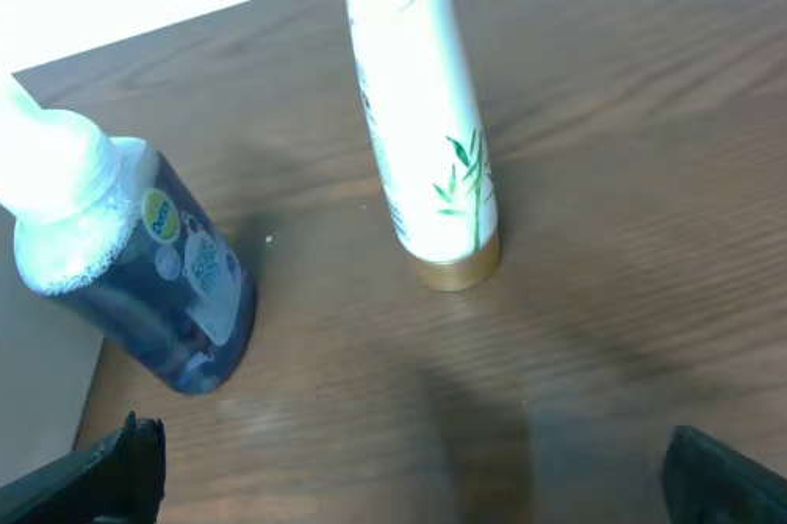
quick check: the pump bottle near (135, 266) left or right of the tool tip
Left.
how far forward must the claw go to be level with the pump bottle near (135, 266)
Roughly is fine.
4 in forward.
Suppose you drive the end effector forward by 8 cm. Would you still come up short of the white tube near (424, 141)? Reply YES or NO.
YES.
